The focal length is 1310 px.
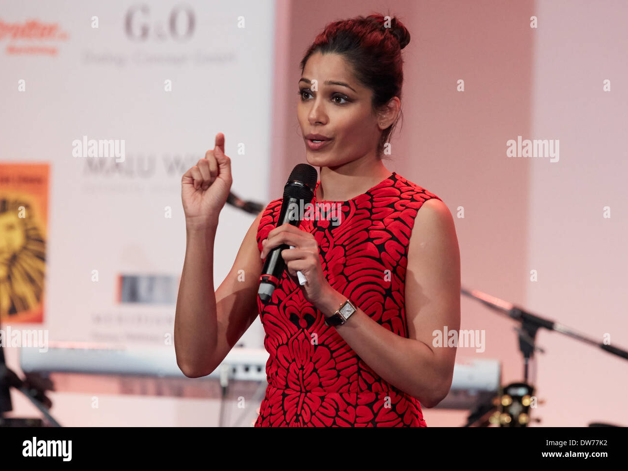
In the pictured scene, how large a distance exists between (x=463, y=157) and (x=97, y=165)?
1623mm

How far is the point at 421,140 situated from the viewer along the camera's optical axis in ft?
17.4

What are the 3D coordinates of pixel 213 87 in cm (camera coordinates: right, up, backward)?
(-43, 64, -566)

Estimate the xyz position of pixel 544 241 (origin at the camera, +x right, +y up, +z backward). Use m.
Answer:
(0.94, -0.02, -5.37)

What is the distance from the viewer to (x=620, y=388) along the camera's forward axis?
5.31 m

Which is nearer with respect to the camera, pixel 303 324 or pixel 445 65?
pixel 303 324

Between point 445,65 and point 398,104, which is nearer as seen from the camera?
point 398,104

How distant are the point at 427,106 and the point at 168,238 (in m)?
1.29

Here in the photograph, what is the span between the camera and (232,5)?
5625mm

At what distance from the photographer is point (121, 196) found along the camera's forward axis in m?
5.74

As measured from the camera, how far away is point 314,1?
206 inches

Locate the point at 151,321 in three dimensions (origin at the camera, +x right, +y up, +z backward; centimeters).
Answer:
(-70, -37, -564)

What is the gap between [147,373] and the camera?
5.28m

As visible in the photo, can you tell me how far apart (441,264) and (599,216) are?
2995 millimetres

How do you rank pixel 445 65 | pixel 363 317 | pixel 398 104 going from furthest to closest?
pixel 445 65
pixel 398 104
pixel 363 317

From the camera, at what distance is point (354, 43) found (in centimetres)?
258

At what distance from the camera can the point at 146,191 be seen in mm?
5704

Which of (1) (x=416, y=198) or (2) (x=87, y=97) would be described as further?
(2) (x=87, y=97)

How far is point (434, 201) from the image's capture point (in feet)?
8.26

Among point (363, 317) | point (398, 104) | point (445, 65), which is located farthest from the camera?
point (445, 65)

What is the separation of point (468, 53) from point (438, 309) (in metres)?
3.02

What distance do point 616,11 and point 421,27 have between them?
0.81 meters

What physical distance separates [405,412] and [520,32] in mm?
3130
